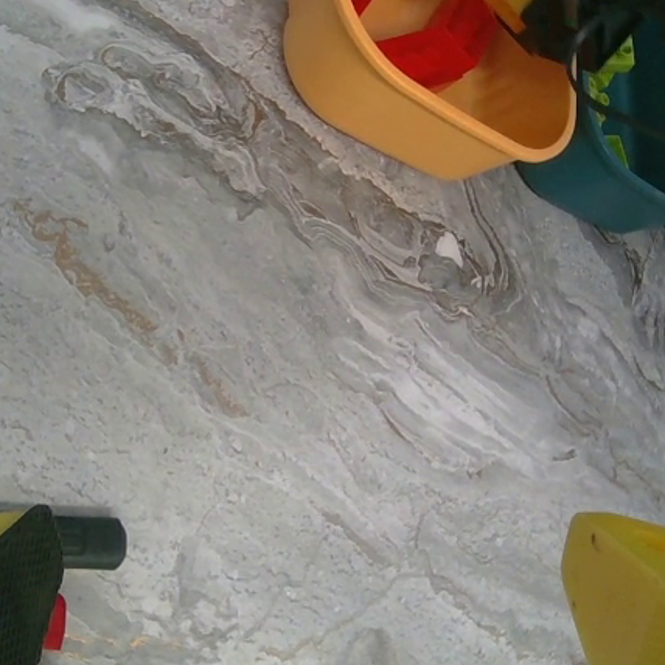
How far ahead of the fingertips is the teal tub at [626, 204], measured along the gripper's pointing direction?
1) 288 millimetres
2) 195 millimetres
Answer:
1
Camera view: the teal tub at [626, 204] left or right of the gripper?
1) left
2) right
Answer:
2
